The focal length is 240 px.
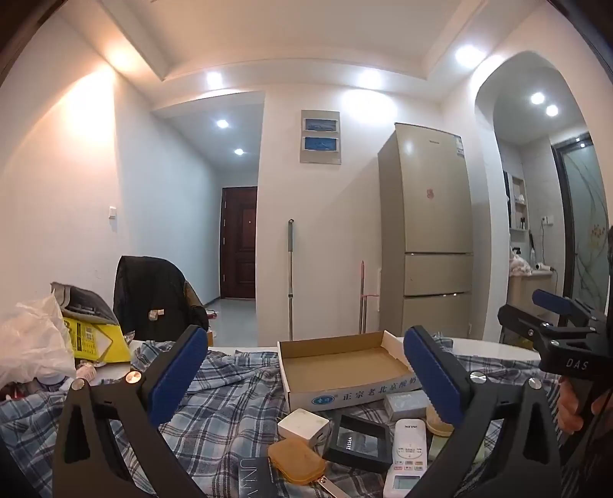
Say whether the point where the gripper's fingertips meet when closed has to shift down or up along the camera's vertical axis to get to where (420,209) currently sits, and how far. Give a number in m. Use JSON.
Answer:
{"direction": "up", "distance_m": 0.325}

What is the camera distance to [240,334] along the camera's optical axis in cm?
260.0

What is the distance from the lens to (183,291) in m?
1.350

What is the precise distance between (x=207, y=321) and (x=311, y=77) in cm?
214.6

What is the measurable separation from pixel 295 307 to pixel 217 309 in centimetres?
236.5

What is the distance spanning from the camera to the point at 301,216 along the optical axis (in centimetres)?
174.9

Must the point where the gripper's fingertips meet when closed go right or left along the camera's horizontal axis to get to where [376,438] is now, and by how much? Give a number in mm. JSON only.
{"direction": "right", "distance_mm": 82}

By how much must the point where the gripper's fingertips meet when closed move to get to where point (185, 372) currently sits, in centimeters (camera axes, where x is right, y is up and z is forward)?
(-4.8, -1.1, -5.3)

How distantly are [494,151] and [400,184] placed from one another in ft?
3.445

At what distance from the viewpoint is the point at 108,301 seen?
142.6 cm

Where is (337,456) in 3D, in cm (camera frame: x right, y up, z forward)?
(2.9, -18.8, 16.4)

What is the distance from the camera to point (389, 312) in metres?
1.530

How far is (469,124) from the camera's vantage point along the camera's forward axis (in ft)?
4.503

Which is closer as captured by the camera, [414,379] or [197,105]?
[414,379]

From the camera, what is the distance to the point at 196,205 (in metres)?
3.282

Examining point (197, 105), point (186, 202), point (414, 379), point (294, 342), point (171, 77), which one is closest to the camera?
point (414, 379)

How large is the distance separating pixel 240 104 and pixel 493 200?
94.92 inches

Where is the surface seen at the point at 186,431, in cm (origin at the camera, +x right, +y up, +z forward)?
(-15.3, -21.9, 20.9)

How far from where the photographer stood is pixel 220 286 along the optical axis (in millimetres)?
4405

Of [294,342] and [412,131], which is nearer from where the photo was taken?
[294,342]

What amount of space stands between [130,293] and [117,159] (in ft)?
4.071

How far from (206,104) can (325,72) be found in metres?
1.213

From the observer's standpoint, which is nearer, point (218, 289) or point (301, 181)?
point (301, 181)

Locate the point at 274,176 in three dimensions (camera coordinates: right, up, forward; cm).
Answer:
(-24.7, 64.2, 174.3)

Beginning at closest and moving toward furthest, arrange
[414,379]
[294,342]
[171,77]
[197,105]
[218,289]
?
[414,379] → [294,342] → [171,77] → [197,105] → [218,289]

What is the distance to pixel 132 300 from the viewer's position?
1140 mm

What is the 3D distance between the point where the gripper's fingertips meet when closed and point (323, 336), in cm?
171.2
